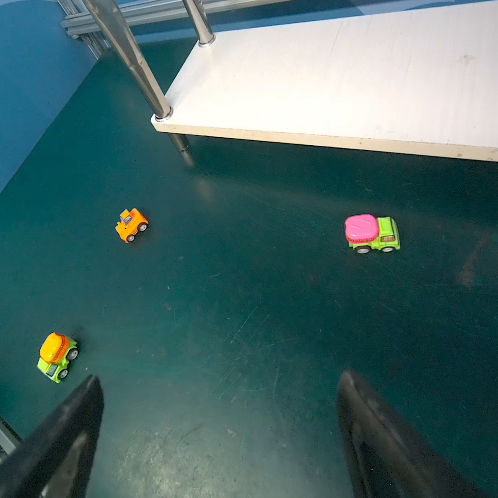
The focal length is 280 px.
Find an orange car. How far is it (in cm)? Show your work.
Position in the image: (131, 223)
Endpoints: (119, 235), (141, 214)
Span in pixels = sqrt((141 - 119)^2 + (235 - 214)^2) = 30 px
Physical span: about 4.3 cm
Distance from the camera = focal length * physical span / span in pixels = 280 * 4.3 / 30 = 40.1 cm
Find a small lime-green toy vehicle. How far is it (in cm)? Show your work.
Position in the image: (59, 351)
Endpoints: (40, 348), (68, 363)
Span in pixels = sqrt((68 - 40)^2 + (363 - 348)^2) = 32 px
Physical span: about 3.8 cm
Distance from the camera = focal length * physical span / span in pixels = 280 * 3.8 / 32 = 33.2 cm
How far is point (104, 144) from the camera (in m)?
0.568
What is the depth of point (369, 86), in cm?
31.6
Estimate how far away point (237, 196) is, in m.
0.392
